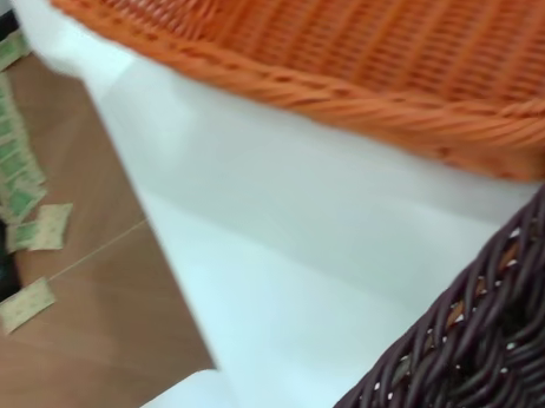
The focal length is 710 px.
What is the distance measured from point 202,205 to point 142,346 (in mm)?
931

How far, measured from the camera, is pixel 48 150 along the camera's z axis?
5.290ft

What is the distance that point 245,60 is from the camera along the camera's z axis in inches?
11.63

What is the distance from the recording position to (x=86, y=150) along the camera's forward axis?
1.57 meters

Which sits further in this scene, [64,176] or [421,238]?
[64,176]

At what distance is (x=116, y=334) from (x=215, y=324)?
99.9 cm

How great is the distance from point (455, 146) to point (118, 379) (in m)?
1.08

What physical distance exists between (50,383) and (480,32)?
1.12 meters

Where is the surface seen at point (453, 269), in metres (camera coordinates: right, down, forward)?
(0.077, 0.028, 0.305)

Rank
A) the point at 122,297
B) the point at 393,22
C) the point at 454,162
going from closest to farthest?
the point at 454,162
the point at 393,22
the point at 122,297

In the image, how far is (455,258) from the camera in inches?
12.10

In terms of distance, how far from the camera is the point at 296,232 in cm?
34.1

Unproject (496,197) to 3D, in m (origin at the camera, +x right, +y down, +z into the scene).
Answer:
(0.098, -0.003, 0.317)

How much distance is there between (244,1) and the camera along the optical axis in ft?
1.40

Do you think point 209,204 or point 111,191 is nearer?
point 209,204

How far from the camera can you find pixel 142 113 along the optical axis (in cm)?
42.3

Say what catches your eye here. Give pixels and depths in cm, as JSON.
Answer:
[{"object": "wooden floor", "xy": [79, 339], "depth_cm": 130.3}, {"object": "orange basket", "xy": [385, 31], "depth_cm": 37.8}]

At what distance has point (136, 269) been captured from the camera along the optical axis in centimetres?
134.1
